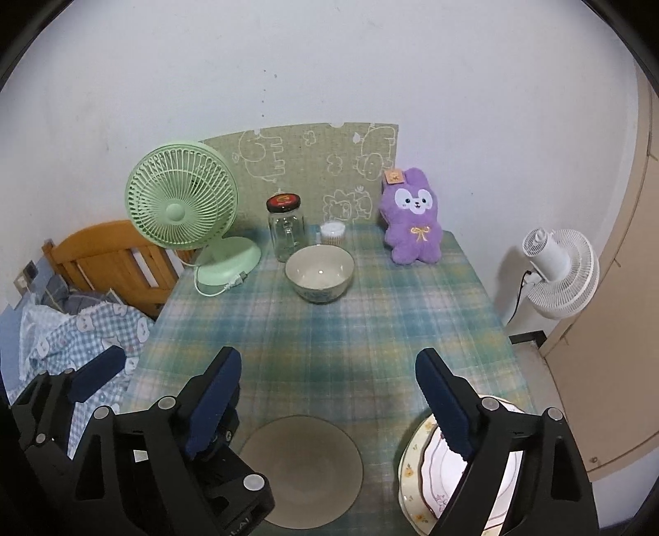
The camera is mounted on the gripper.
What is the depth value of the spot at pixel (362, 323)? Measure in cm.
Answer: 43.6 cm
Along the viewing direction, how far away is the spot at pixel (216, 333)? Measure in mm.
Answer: 431 mm
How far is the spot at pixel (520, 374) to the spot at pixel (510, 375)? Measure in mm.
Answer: 24 mm
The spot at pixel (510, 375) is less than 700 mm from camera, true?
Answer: yes
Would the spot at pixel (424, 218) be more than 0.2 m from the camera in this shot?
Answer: yes
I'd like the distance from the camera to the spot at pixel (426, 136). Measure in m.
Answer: 0.489 m
